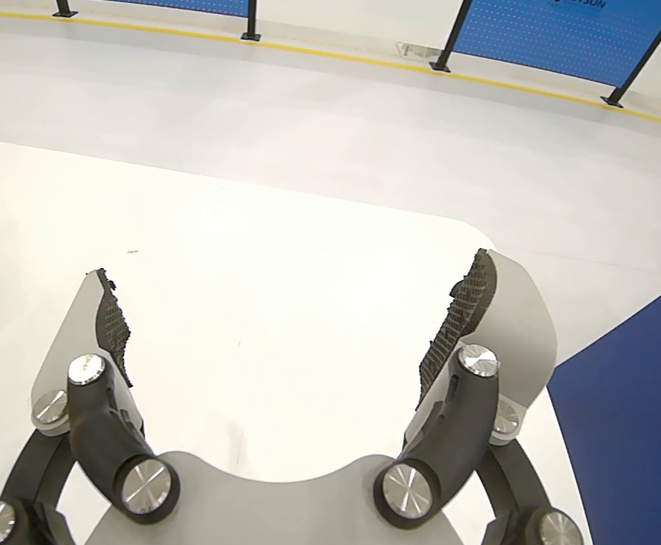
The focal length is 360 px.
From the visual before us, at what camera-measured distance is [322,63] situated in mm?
2245

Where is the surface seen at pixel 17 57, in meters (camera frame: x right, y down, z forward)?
(-1.791, -1.220, 1.733)

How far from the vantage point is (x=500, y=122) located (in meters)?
2.136

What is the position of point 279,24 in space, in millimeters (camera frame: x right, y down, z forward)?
(-366, -1697, 2308)

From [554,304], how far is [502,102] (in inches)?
63.73

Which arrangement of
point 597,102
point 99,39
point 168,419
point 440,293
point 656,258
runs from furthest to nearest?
point 597,102 → point 99,39 → point 656,258 → point 440,293 → point 168,419

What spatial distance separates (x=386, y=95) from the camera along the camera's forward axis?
2097 mm

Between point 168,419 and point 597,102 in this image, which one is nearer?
point 168,419

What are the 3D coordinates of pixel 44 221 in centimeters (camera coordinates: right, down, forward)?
(-32.1, -5.4, 36.1)

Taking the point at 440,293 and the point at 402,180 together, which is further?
the point at 402,180

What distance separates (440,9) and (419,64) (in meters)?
0.360

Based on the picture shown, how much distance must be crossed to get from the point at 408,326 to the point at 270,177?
1.208m

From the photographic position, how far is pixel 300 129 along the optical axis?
170.9cm

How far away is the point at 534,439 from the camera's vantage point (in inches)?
13.09

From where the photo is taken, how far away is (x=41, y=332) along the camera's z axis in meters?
0.292

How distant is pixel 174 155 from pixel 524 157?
1.753 metres

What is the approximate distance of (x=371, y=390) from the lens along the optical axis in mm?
328

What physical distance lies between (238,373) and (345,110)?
1.858m

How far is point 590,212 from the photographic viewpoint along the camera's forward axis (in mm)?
1708

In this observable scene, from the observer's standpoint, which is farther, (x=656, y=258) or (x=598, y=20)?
(x=598, y=20)

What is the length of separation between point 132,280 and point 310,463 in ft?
0.780

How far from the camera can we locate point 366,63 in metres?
2.362

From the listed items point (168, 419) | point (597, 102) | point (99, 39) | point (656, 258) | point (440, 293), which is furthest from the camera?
point (597, 102)
